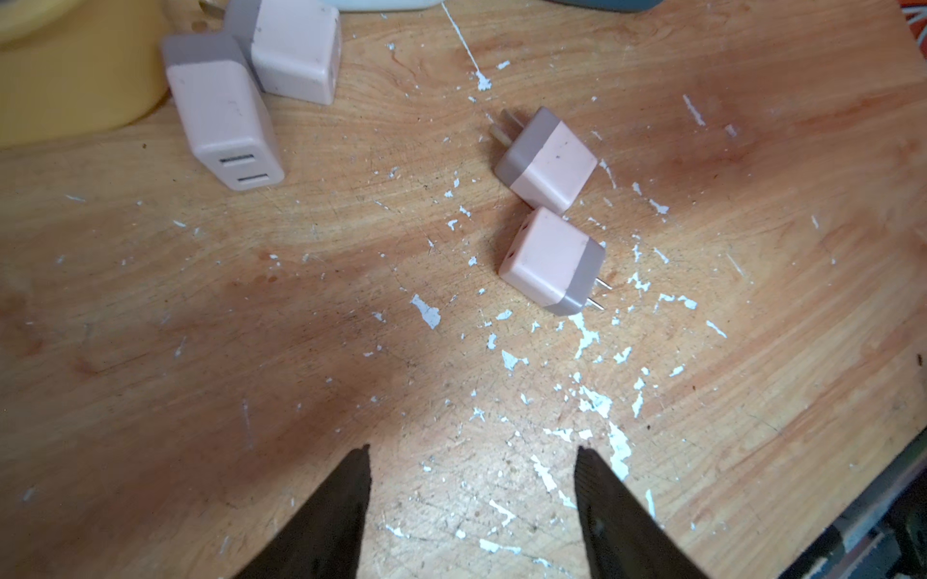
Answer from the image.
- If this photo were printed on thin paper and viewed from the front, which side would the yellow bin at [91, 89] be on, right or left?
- Left
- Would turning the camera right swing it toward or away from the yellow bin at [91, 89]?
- Away from
